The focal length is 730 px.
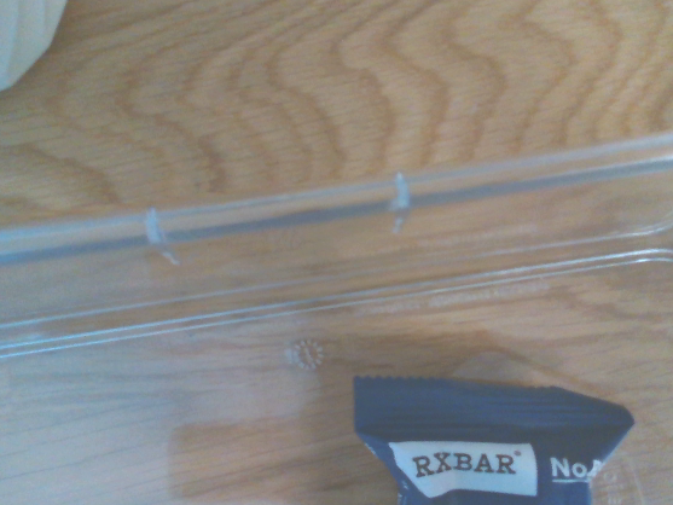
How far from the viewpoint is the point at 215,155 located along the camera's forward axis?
189 millimetres

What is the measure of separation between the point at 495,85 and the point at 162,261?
0.322 ft

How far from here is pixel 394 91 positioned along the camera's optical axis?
7.56 inches

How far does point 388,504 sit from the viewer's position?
18.6cm

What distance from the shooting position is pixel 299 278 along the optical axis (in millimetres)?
188

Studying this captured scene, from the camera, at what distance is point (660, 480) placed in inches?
7.46

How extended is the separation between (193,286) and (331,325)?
36mm

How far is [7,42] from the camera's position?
0.163 m

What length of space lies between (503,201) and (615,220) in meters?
0.030

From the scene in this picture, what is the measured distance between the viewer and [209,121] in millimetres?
189

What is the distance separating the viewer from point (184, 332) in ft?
0.608

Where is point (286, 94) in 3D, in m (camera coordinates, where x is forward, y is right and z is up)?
(0.191, -0.013, 0.041)

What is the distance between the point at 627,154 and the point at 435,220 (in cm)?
5.4

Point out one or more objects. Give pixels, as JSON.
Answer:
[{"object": "bar", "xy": [489, 470]}]

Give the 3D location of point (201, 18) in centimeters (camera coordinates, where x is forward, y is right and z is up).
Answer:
(19.1, -3.5, 6.1)
